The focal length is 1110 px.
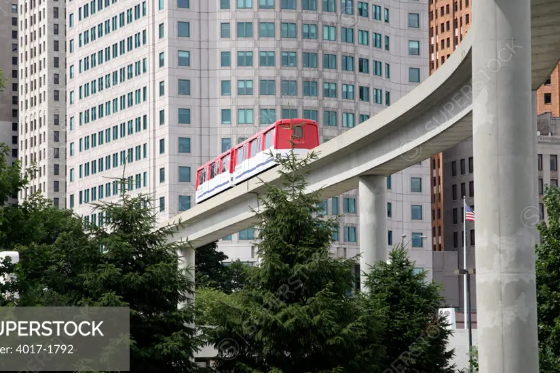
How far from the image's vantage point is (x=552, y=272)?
28.9 metres

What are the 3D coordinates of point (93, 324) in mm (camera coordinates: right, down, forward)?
(-4222, 3124, 25034)

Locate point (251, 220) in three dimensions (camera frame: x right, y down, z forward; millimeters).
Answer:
(-1418, 1672, 55066)

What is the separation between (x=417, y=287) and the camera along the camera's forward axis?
102ft

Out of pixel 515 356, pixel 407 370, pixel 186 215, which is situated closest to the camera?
pixel 515 356

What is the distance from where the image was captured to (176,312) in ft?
84.6

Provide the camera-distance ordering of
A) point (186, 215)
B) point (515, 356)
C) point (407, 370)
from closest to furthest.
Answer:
point (515, 356), point (407, 370), point (186, 215)

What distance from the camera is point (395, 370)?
2982 cm

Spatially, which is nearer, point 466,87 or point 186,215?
point 466,87

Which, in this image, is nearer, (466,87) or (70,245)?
(70,245)

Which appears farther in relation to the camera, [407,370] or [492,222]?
[407,370]

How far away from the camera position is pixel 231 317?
85.5 ft

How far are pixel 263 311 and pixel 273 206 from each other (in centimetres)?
302

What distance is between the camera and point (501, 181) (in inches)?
983

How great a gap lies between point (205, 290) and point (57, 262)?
4343 millimetres

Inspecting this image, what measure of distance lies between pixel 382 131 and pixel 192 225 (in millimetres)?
25250

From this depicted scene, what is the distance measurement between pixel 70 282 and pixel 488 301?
9649 millimetres

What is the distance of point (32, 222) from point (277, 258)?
30.6ft

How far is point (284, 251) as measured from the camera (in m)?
26.5

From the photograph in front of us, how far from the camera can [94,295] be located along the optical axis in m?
25.4

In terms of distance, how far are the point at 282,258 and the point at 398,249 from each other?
6.30 m

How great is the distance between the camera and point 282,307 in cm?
2592

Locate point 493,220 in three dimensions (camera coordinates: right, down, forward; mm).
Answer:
(4817, 757, 24947)
